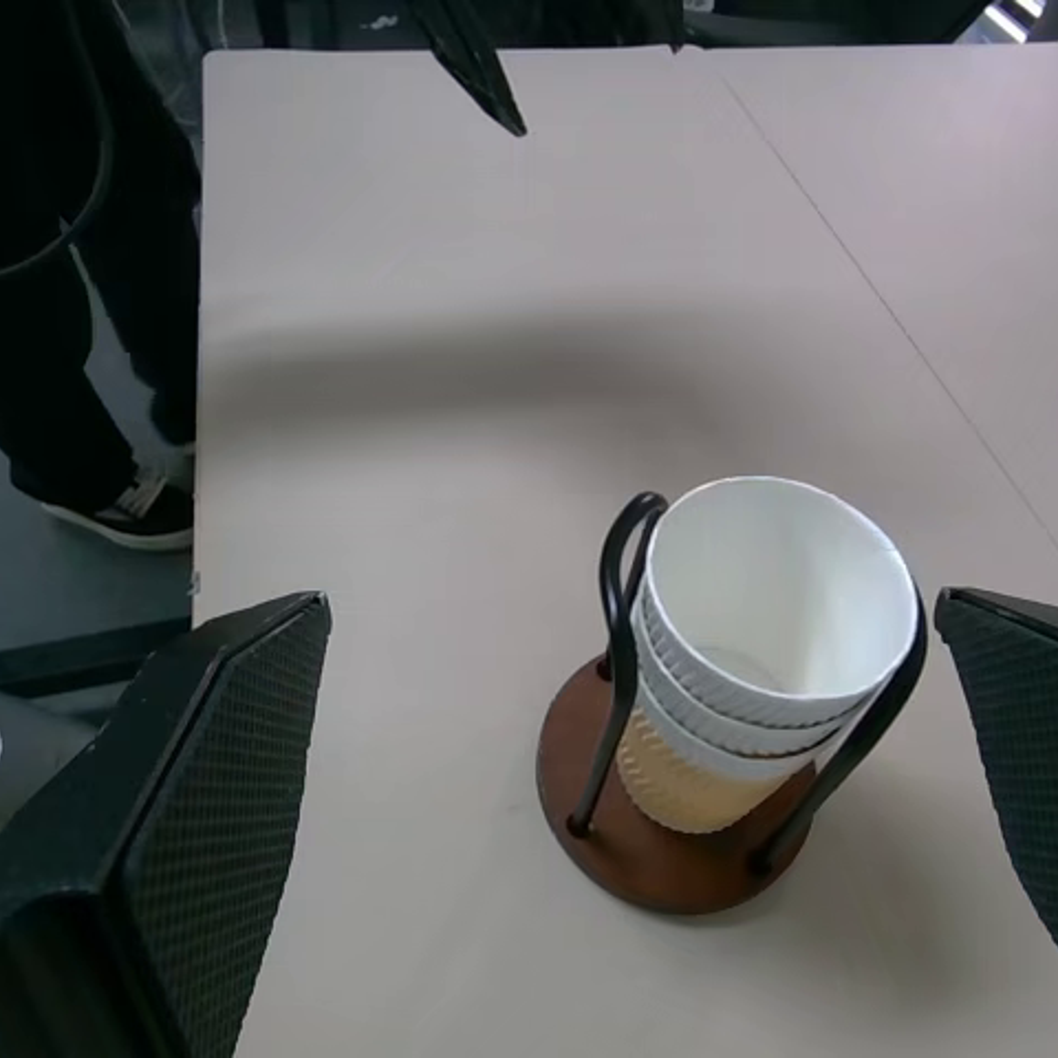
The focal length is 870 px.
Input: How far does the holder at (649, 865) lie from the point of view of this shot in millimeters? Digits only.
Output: 301
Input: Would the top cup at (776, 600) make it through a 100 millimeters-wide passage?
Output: yes
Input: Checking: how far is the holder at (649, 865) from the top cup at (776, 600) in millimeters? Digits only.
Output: 107
